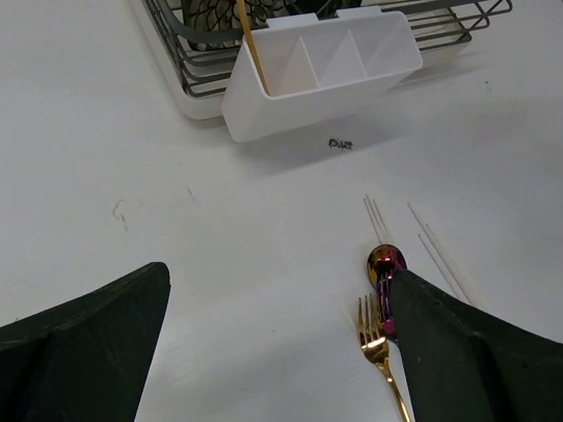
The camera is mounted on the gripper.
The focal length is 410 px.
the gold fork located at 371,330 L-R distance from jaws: right by 0.077 meters
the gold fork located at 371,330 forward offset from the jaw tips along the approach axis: 0.088 meters
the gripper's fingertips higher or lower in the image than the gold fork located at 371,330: higher
